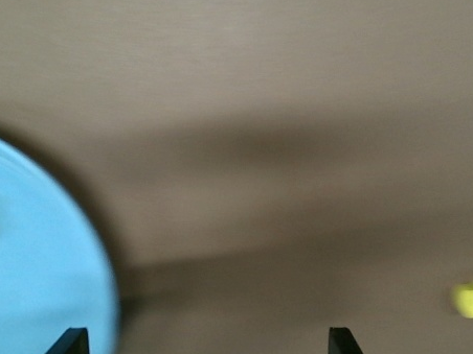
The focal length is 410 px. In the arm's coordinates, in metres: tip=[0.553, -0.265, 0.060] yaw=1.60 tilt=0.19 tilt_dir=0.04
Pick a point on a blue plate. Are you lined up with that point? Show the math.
Blue plate: pixel (3, 284)
Spot straight below the gripper: (216, 261)
Gap right in the image ≈ -0.117 m
Gap up in the image ≈ -0.008 m
Image right, in the arm's axes = (cos(yaw), sin(yaw)) = (cos(1.60), sin(1.60)) = (-0.029, 1.000)
Image up, in the arm's axes = (-sin(yaw), cos(yaw)) = (-1.000, -0.029)
Move = gap right × image right + gap up × image up = -0.117 × (-0.029, 1.000) + (-0.008) × (-1.000, -0.029) = (0.011, -0.117) m
Goal = tip + move = (0.553, -0.265) + (0.011, -0.117) = (0.564, -0.382) m
Distance to move = √(0.011² + (-0.117)²) = 0.118 m
Lined up (within 0.02 m)? 0.118 ≥ 0.02, so no
